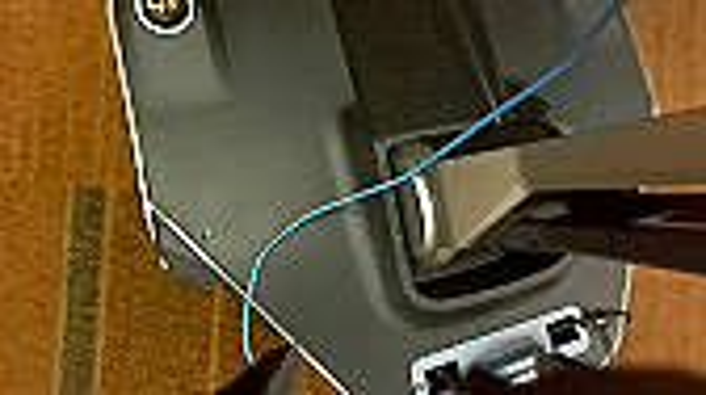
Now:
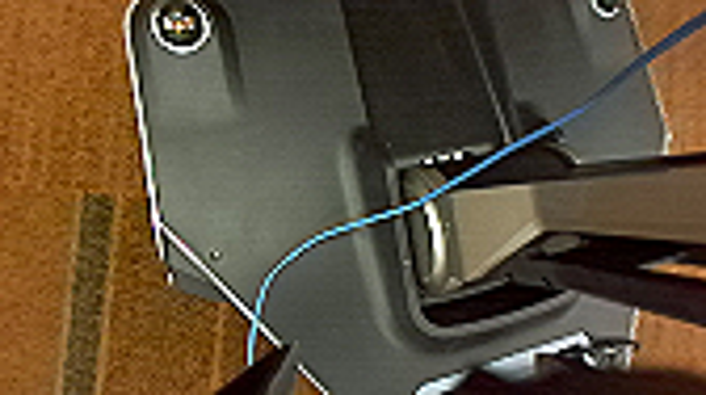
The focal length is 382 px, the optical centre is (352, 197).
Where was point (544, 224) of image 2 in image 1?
[530, 186]
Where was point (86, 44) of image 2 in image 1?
[73, 35]
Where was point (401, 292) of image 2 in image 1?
[392, 266]
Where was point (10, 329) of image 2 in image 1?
[6, 322]
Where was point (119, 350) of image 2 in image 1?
[116, 341]
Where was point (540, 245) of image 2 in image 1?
[527, 210]
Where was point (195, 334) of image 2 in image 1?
[191, 322]
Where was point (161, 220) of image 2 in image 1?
[150, 199]
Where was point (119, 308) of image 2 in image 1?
[115, 300]
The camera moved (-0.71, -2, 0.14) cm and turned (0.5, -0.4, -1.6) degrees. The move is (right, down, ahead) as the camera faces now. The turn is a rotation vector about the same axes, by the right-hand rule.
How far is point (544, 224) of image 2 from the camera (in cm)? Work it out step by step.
Same point in image 1: (530, 186)
Lens distortion: small
Without the rotation = (530, 186) rotated by (-0.5, 0.4, 1.6) degrees = (533, 194)
Disparity in y = 194 - 224 = -30 px
Pixels from centre = 194 - 197 = -3 px
Depth = (focal length * move down - pixels from centre * move ahead) / disparity = (382 * (-2) - (-3) * 0.14) / (-30) = (-764 - (-0.42)) / (-30) = -763.58 / (-30) = 25.5 cm
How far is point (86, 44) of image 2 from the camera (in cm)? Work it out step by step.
Same point in image 1: (73, 35)
Lens distortion: small
Without the rotation = (73, 35) rotated by (-0.5, 0.4, 1.6) degrees = (83, 32)
Disparity in y = 32 - 44 = -12 px
Pixels from centre = 32 - 197 = -165 px
Depth = (focal length * move down - pixels from centre * move ahead) / disparity = (382 * (-2) - (-165) * 0.14) / (-12) = (-764 - (-23.1)) / (-12) = -740.9 / (-12) = 61.7 cm
